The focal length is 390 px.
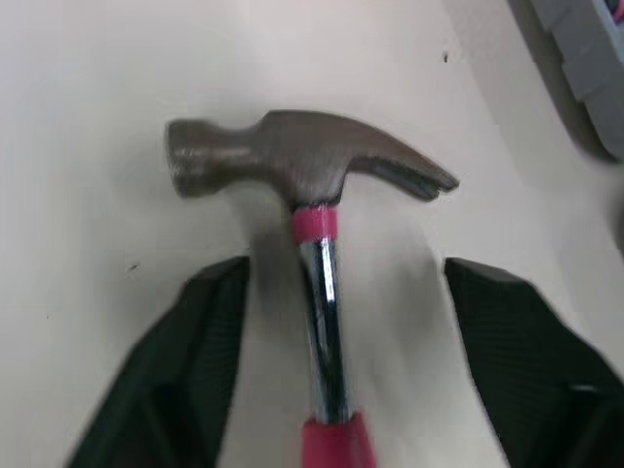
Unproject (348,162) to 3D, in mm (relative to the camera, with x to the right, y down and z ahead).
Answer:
(8, -17, 94)

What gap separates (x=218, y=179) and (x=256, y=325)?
3.8 cm

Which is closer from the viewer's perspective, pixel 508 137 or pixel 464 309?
pixel 464 309

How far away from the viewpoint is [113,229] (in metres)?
0.096

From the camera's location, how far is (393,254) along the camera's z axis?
0.107 metres

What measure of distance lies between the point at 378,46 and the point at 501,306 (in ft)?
0.283

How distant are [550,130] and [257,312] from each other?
0.358 feet

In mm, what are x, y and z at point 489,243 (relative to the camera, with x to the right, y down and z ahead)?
(51, 3, 112)

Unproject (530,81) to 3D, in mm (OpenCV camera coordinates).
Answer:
(71, -50, 127)

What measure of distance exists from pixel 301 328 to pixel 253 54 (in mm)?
78

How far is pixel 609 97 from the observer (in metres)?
0.109

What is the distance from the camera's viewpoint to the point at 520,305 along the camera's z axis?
2.84 inches

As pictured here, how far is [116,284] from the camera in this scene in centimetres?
9.4

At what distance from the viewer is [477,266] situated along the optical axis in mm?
93

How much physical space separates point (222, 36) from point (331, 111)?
0.038 m

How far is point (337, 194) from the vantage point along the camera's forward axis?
9.4 cm

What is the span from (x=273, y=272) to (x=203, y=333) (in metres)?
0.035

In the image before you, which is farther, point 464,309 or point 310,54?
point 310,54

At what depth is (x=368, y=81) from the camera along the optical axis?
0.379 feet

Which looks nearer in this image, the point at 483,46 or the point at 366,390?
the point at 366,390

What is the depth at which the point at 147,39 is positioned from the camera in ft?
0.346
